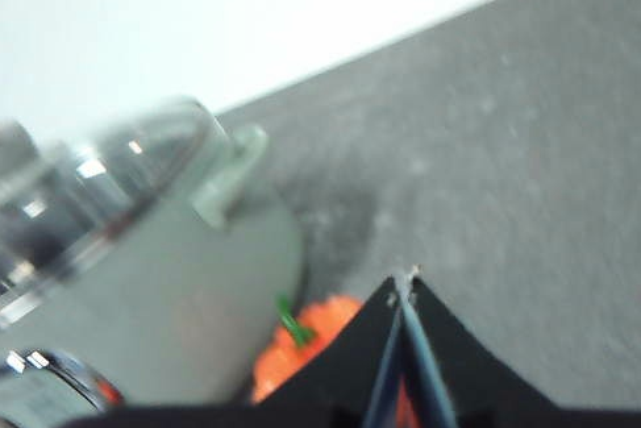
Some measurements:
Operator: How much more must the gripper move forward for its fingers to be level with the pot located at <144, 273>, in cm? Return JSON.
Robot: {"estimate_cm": 15.6}
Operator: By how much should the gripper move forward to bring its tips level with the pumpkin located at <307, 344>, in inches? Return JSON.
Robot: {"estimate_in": 5.3}
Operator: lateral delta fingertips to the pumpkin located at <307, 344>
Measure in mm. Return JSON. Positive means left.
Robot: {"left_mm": 48}
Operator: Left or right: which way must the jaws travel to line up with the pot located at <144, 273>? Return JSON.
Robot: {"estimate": "left"}
